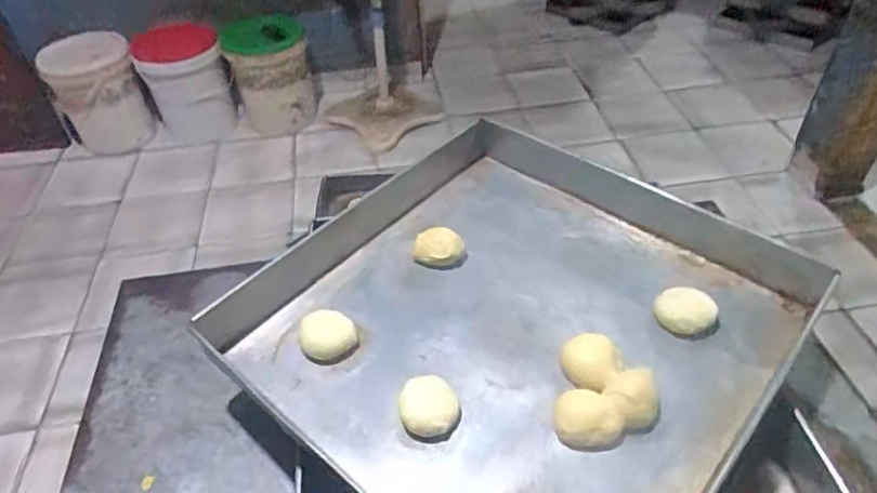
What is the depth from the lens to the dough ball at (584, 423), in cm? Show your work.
Edge pixels: (552, 420), (625, 420)
Physical size across the line of sight ≈ 6.4 cm
Size in the image = 625 − 552 = 73 px
Focal length ≈ 610 px
Depth = focal length × physical size ÷ size in the image = 610 × 6.4 ÷ 73 = 53.5 cm
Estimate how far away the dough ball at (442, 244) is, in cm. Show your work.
Edge pixels: (412, 247), (465, 247)
Physical size across the line of sight ≈ 6.1 cm
Size in the image = 465 − 412 = 53 px
Depth = focal length × physical size ÷ size in the image = 610 × 6.1 ÷ 53 = 70.2 cm
